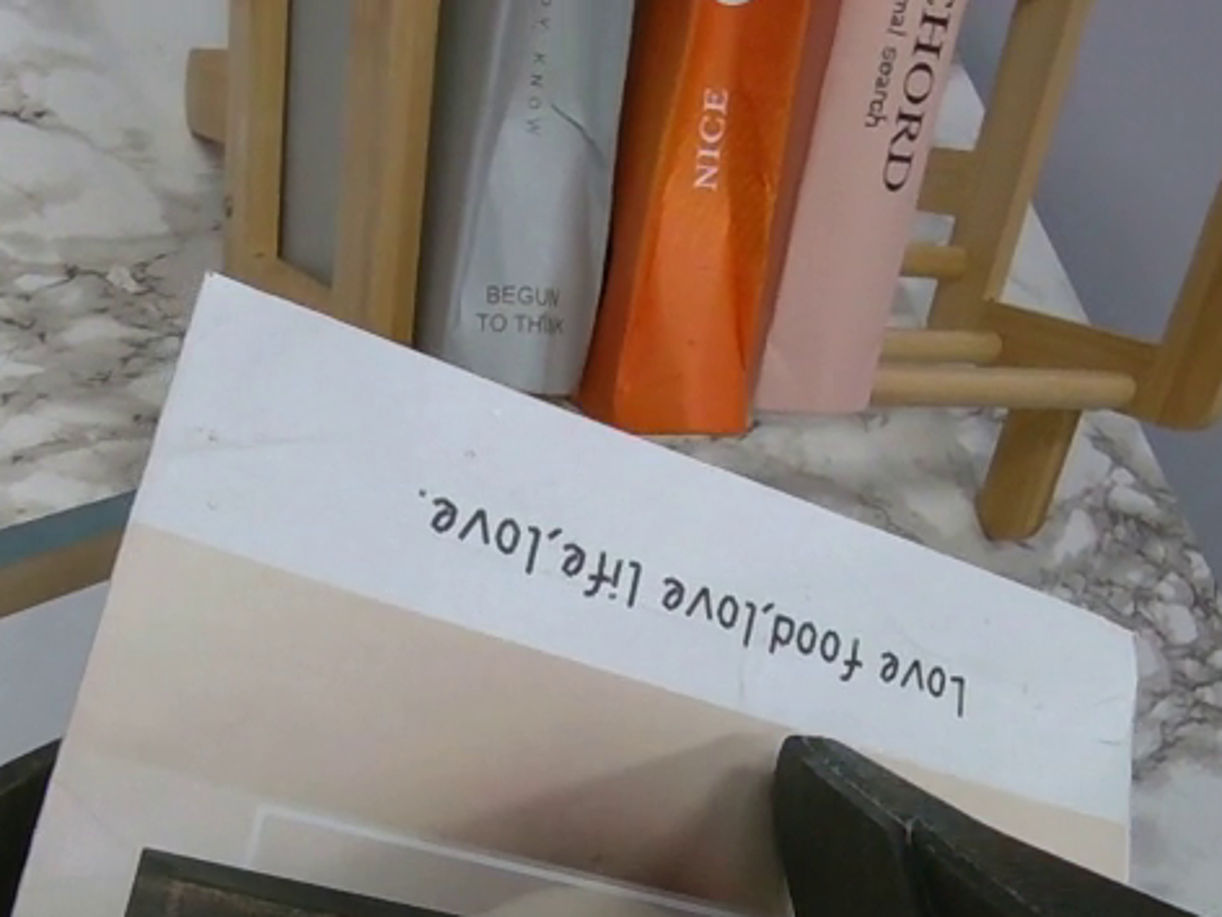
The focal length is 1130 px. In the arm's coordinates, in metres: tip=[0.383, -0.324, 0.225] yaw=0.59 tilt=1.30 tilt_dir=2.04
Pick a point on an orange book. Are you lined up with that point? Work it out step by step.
Orange book: at (718, 195)
Spot straight below the gripper: (433, 762)
Offset right in the picture ~ 0.077 m
Offset up in the picture ~ 0.147 m
Picture right, in the arm's axes = (cos(yaw), sin(yaw)) = (cos(0.59), sin(0.59)) = (0.831, 0.556)
Picture up, in the arm's axes = (-sin(yaw), cos(yaw)) = (-0.556, 0.831)
Move = offset right * picture right + offset up * picture up = 0.077 * (0.831, 0.556) + 0.147 * (-0.556, 0.831) = (-0.018, 0.165) m
Goal = tip + move = (0.383, -0.324) + (-0.018, 0.165) = (0.365, -0.159) m
Length of the move = sqrt((-0.018)**2 + 0.165**2) = 0.166 m
Lined up (within 0.02 m)? 0.166 >= 0.02, so no
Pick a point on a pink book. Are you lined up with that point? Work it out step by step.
Pink book: at (894, 45)
Spot straight below the gripper: (433, 762)
Offset right in the picture ~ 0.116 m
Offset up in the picture ~ 0.189 m
Picture right, in the arm's axes = (cos(yaw), sin(yaw)) = (cos(0.59), sin(0.59)) = (0.831, 0.556)
Picture up, in the arm's axes = (-sin(yaw), cos(yaw)) = (-0.556, 0.831)
Move = offset right * picture right + offset up * picture up = 0.116 * (0.831, 0.556) + 0.189 * (-0.556, 0.831) = (-0.009, 0.222) m
Goal = tip + move = (0.383, -0.324) + (-0.009, 0.222) = (0.374, -0.102) m
Length of the move = sqrt((-0.009)**2 + 0.222**2) = 0.222 m
Lined up (within 0.02 m)? 0.222 >= 0.02, so no
